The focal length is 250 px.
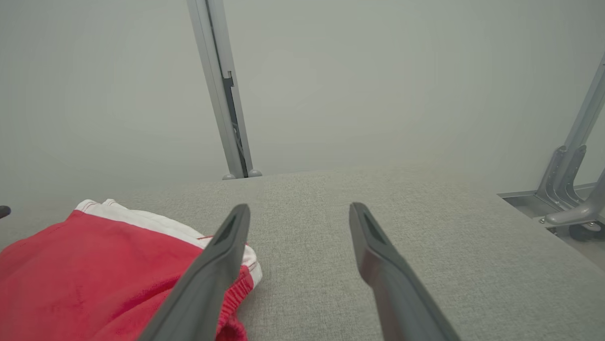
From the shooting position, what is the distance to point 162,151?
657 mm

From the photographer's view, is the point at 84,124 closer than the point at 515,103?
Yes

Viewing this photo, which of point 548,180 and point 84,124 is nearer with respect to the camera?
point 84,124

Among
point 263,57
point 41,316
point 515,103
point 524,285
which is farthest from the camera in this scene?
point 515,103

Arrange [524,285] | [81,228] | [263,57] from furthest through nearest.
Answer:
[263,57], [81,228], [524,285]

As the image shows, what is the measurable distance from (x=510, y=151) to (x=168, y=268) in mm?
944

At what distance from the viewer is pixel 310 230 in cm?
26.3

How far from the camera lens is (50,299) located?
16.7 centimetres

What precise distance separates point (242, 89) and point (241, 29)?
0.13 m

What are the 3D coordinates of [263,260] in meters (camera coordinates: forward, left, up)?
(0.225, 0.037, -0.085)

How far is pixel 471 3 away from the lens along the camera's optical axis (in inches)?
23.06

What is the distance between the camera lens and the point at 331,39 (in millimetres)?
597

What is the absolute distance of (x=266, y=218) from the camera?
287mm

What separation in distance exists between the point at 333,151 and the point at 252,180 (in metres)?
0.38

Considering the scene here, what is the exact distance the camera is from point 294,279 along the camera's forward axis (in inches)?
8.06

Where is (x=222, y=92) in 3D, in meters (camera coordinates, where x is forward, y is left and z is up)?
(0.622, 0.201, 0.195)

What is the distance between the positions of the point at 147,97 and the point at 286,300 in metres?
0.62

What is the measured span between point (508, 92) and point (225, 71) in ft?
2.46

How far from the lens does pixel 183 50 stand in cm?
57.2

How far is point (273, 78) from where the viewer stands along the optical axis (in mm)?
623

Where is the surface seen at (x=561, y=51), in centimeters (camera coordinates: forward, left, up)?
(63.9, -67.2, 30.9)

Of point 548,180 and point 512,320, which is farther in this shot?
point 548,180

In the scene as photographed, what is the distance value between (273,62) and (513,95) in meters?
0.65
